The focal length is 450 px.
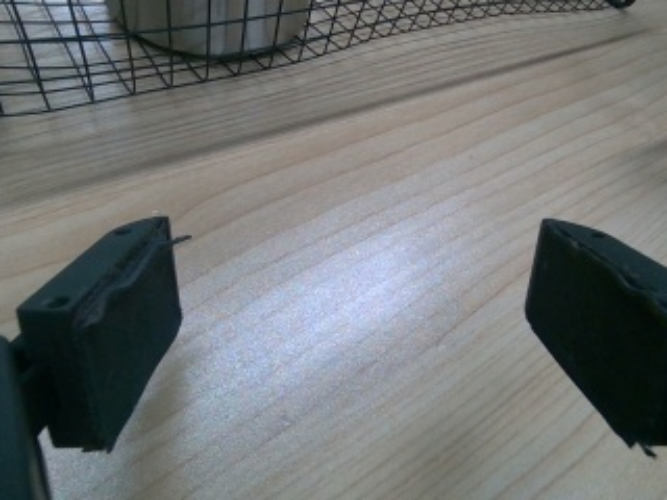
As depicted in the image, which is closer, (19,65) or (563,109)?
(19,65)

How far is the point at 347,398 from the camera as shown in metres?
0.117

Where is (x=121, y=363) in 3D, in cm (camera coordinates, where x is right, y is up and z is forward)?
(-3.5, -1.9, 7.4)

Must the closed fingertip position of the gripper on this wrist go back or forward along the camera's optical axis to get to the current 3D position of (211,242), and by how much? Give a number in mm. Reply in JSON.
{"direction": "forward", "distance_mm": 27}

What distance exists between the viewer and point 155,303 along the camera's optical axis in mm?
87

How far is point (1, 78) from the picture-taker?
0.153m

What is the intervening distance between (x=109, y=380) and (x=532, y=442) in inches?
4.17

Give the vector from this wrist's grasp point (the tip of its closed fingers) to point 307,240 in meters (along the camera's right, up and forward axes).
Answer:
(-0.011, -0.002, 0.035)

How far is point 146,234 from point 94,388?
3.2 cm

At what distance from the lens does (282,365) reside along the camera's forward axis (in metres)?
0.118

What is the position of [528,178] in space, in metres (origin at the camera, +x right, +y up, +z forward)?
(0.078, 0.029, 0.182)

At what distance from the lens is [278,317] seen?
126 mm

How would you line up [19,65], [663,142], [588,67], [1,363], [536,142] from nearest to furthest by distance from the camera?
1. [1,363]
2. [19,65]
3. [536,142]
4. [663,142]
5. [588,67]

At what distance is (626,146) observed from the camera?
8.25 inches

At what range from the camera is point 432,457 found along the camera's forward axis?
0.113 metres

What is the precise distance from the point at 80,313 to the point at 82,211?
78mm

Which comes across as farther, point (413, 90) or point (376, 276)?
point (413, 90)

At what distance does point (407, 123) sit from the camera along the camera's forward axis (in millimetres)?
185

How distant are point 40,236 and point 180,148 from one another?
5.1cm

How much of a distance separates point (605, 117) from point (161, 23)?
0.204m

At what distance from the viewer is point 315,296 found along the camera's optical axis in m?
0.132

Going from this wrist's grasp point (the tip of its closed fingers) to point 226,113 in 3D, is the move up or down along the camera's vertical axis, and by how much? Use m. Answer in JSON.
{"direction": "up", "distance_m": 0.046}

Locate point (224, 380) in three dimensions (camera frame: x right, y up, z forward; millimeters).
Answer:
(-28, -33, 113)

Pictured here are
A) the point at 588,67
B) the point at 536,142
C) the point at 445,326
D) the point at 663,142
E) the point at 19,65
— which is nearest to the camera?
the point at 445,326

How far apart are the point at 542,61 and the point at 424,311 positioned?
0.177m

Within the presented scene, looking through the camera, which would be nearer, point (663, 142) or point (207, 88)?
point (207, 88)

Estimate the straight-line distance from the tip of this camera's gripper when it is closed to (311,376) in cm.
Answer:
4.0
